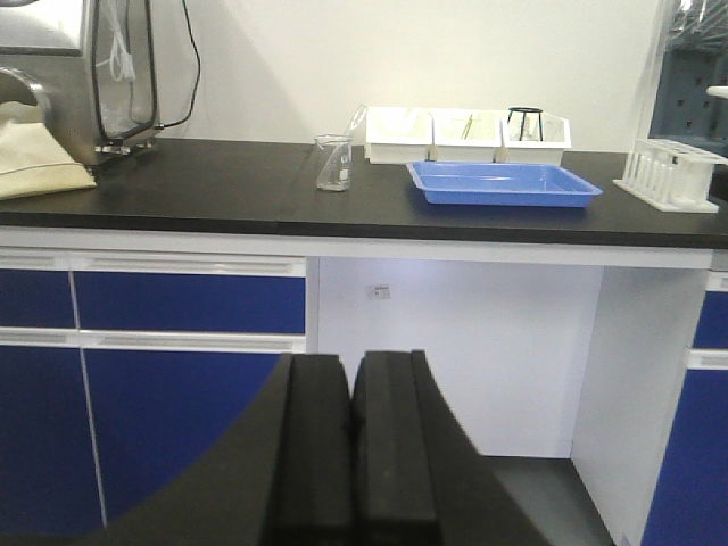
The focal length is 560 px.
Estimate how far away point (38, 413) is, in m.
1.023
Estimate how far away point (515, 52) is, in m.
1.492
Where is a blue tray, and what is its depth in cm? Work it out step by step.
Position in the image: (466, 190)
Edge pixels: (414, 182), (594, 186)
Size in the image = √((594 − 414)² + (186 − 182)²) = 180 px
True size ≈ 32.5 cm
Distance from the camera = focal length × true size / size in the image = 560 × 32.5 / 180 = 101.1 cm
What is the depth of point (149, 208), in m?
0.937
